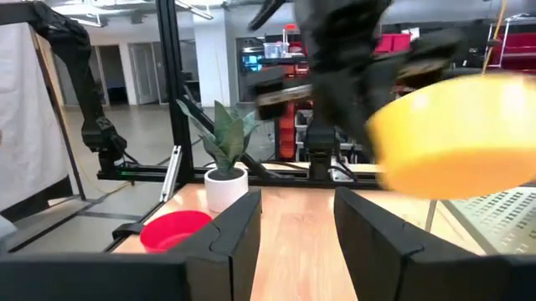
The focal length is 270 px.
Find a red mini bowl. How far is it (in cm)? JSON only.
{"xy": [170, 229], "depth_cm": 49.2}
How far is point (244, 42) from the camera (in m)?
4.902
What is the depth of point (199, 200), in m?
0.650
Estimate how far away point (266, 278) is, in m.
0.399
